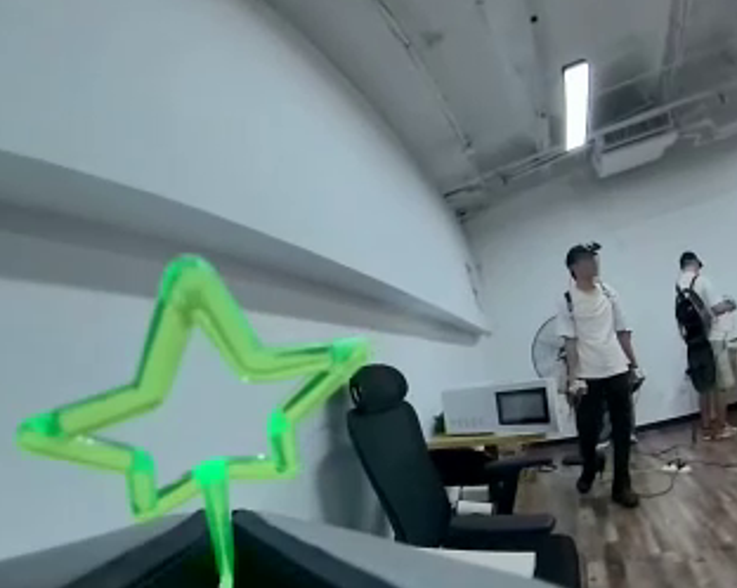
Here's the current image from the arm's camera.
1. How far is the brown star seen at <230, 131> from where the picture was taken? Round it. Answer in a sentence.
The camera can't see the brown star from here.
2. Which of these is closer to the viewer: point <409, 123> or point <213, 43>? Answer in a sentence.
Between point <409, 123> and point <213, 43>, the one that comes first in depth is point <213, 43>.
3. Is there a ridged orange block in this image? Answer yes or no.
no
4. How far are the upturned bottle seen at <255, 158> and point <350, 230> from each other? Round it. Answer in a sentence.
I'd need a view that shows the upturned bottle, and this one doesn't.
5. Point <544, 256> to point <55, 324>, how far? Round it. Answer in a sentence.
A straight line from point <544, 256> to point <55, 324> would be 503cm long.
